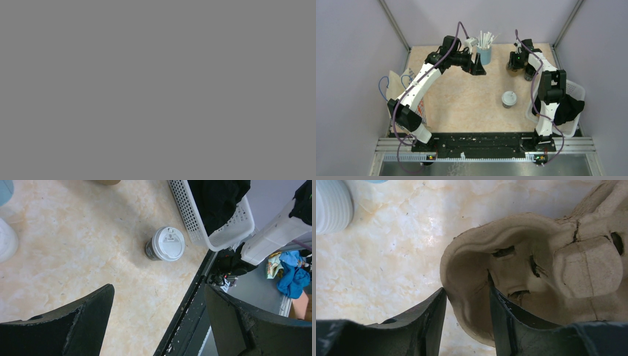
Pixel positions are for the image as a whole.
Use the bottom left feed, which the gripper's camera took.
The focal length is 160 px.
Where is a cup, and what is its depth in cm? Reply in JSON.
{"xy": [165, 244], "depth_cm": 38.4}
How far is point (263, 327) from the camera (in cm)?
6.5
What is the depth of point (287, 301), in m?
0.837
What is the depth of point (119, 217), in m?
0.439
